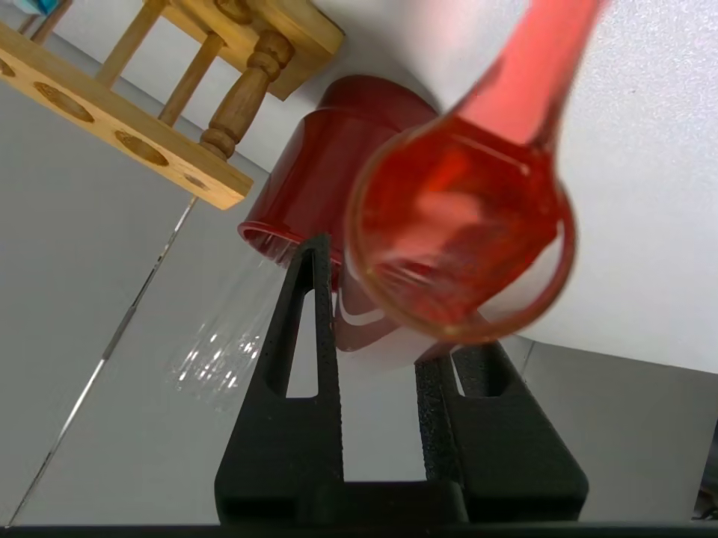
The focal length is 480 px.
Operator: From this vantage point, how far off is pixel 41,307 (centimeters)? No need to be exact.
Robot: Around 34 cm
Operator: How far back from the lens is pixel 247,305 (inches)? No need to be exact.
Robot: Around 16 in
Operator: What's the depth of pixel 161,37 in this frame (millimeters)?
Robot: Around 276 mm
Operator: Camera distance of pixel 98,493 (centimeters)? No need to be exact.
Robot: Around 36 cm
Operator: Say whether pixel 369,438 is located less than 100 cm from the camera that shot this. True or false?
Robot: True
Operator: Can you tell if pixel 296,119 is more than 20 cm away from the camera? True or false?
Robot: True
